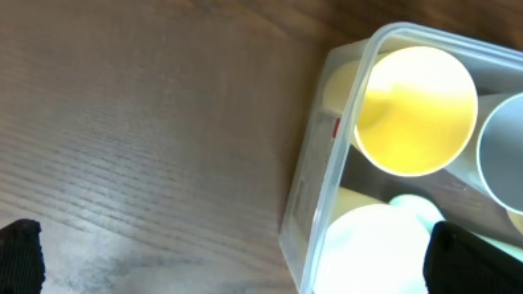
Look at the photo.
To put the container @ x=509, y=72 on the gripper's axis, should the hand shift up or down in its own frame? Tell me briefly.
It's down.
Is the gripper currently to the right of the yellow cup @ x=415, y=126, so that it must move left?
No.
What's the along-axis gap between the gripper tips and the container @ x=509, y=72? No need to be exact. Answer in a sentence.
In the pointing direction, the distance still to close between the jaws and the container @ x=509, y=72 is 17 centimeters.
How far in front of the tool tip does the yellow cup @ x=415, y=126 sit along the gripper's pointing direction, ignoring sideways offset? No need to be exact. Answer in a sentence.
The yellow cup @ x=415, y=126 lies ahead of the gripper tips, along the gripper axis, by 18 centimeters.
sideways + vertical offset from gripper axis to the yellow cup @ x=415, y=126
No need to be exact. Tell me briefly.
It's 13 centimeters right and 8 centimeters down.
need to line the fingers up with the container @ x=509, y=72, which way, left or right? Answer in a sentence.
In the photo, the container @ x=509, y=72 is found to the right of the gripper.
